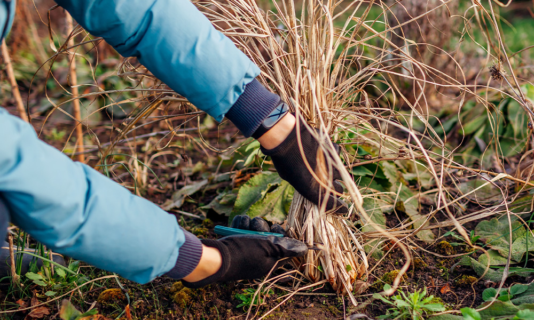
Please tell me the depth of the black glove cuff located at <221, 269> as seen from the camera.
(A) 693 millimetres
(B) 216 millimetres
(C) 387 millimetres
(D) 1242 millimetres
(A) 693 millimetres
Please tell me the depth of the pruning shears located at <249, 232> as seen from the camera.
(A) 1641 millimetres
(B) 7377 millimetres
(C) 774 millimetres
(D) 3479 millimetres
(C) 774 millimetres
Please tell me the depth of the navy ribbed cuff located at <252, 108> as seen from the camera.
(A) 1079 millimetres
(B) 422 millimetres
(C) 675 millimetres
(D) 264 millimetres
(C) 675 millimetres
Please tell me the depth of the point at <403, 208> as seen from the camera.
(A) 938 millimetres
(B) 666 millimetres
(A) 938 millimetres
Please tell me the depth of the green leaf located at <259, 194> as seen from the camera.
(A) 961 millimetres
(B) 522 millimetres
(A) 961 millimetres
Please tell me the depth of the black gardening glove located at <249, 256> as seen from the camera.
(A) 1536 millimetres
(B) 714 millimetres
(B) 714 millimetres
Please estimate how far the black gardening glove located at <249, 256> lies from the pruning shears located at <249, 232>.
(A) 45 millimetres
(B) 65 millimetres
(B) 65 millimetres
